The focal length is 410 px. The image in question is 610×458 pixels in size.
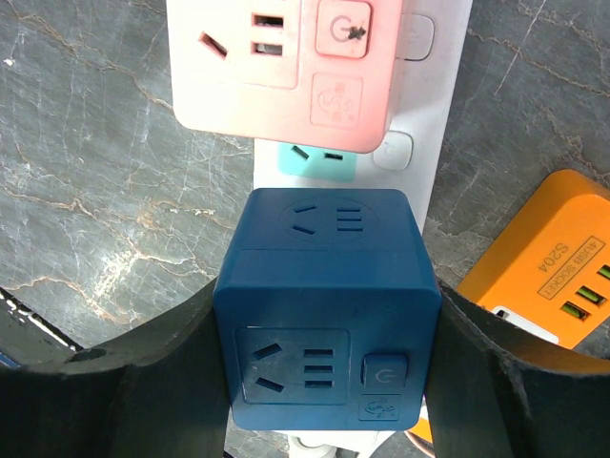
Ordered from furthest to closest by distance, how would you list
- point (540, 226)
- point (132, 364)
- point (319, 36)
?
point (540, 226) → point (319, 36) → point (132, 364)

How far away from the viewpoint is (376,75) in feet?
0.32

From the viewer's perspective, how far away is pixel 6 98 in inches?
9.41

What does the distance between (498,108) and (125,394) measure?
0.17 metres

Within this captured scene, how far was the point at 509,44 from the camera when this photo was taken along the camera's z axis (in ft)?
0.54

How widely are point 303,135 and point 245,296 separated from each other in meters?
0.04

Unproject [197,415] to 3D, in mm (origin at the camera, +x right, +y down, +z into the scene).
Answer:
(-24, 42, 95)

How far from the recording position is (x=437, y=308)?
0.343ft

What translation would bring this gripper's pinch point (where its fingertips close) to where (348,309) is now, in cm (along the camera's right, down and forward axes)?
(0.2, 0.3, -4.4)

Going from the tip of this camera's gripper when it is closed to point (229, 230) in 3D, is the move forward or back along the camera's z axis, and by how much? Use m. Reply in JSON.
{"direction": "forward", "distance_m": 0.089}

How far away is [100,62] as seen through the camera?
0.705 ft

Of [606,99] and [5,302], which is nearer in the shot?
[606,99]

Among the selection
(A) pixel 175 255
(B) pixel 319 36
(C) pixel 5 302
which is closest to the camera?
(B) pixel 319 36

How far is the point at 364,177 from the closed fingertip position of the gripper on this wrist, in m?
0.05

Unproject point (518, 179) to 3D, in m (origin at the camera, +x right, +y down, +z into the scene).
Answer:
(0.099, -0.023, 0.185)

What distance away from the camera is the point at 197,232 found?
9.63 inches

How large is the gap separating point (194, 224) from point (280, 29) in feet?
0.53

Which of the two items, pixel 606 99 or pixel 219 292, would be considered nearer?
pixel 219 292

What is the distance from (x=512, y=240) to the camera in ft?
0.59

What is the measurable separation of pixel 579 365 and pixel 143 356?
0.07 m

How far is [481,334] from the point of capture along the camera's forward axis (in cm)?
8.5

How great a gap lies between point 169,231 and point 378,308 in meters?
0.18

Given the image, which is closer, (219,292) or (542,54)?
(219,292)

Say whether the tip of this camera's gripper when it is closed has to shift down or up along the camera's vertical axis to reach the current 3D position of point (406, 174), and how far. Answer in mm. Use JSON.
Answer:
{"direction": "up", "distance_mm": 40}

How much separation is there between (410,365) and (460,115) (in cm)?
11.8

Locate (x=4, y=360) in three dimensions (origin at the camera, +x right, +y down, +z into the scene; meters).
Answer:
(-0.239, 0.105, 0.343)

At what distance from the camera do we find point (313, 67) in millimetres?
102
